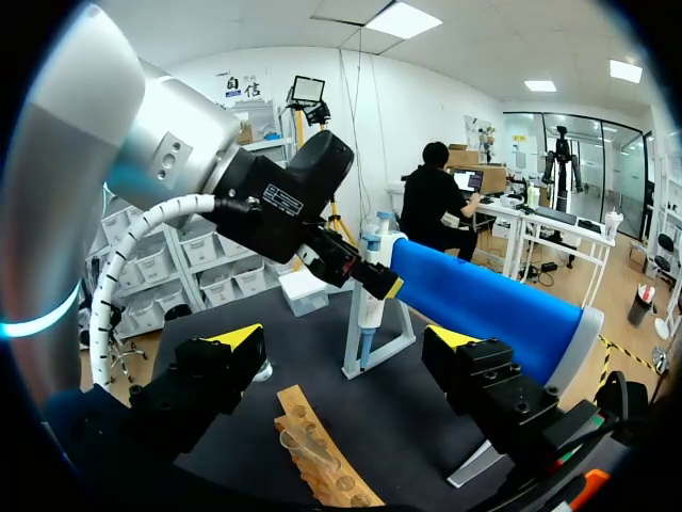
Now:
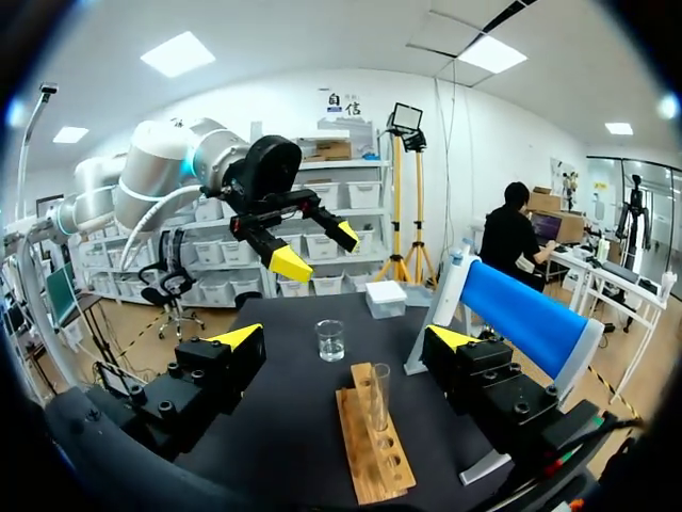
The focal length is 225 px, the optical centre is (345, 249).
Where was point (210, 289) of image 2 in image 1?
[139, 314]
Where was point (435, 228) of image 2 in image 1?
[349, 199]
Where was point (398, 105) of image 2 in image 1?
[297, 78]
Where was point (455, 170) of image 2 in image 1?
[363, 137]
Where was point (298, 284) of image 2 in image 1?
[222, 285]
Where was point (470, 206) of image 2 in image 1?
[383, 171]
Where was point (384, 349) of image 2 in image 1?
[314, 351]
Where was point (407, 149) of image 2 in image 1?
[311, 123]
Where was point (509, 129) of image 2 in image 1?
[420, 92]
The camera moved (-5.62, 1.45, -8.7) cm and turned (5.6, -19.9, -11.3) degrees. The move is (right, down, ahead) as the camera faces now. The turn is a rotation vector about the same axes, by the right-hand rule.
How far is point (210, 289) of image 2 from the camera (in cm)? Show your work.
In image 1: (139, 314)
Lens distortion: too large to triangulate
Depth ≈ 189.7 cm
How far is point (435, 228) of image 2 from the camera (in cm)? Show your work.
In image 1: (349, 199)
Lens distortion: small
Corrected for the turn = (349, 199) rotated by (-5.6, 19.9, 11.3) degrees = (438, 229)
Disparity in x = 438 - 435 = 3 px, too small to triangulate
Depth ≈ 252.8 cm
